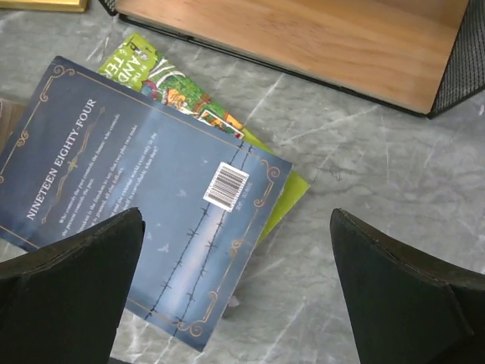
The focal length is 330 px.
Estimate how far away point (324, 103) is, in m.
0.285
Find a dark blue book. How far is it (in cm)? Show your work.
Location: (141, 188)
Endpoints: (11, 133), (248, 258)
Size in pixels = √((248 - 11)² + (258 - 133)²) = 268 px
Real size ≈ 21.0 cm
Distance = focal length × real size / size in pixels = 330 × 21.0 / 268 = 25.9 cm
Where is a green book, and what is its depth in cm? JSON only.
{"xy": [178, 86], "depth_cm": 27.1}
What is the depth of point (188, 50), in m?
0.299
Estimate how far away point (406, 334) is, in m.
0.078
